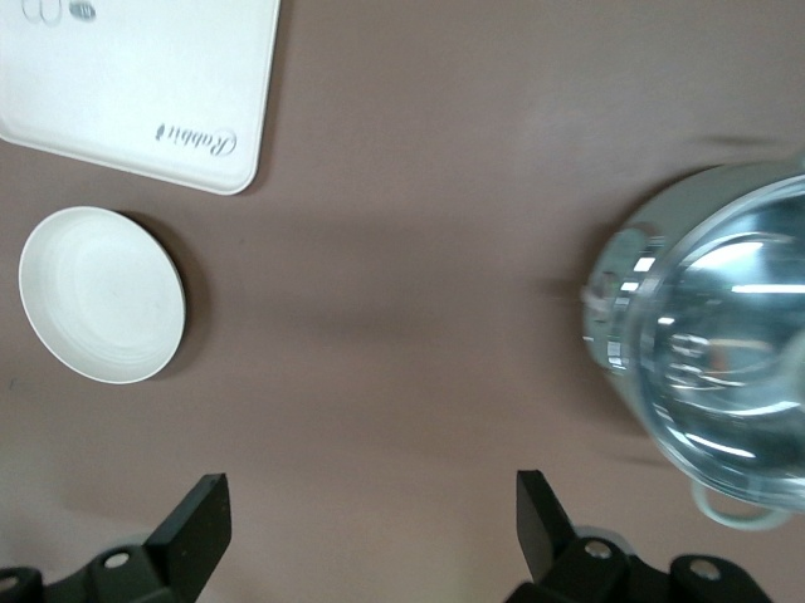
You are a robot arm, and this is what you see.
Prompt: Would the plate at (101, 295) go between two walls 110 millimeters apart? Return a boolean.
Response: False

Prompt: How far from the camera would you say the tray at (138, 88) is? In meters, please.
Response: About 0.478 meters from the camera.

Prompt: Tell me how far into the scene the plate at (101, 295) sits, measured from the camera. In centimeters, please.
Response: Roughly 55.4 centimeters.

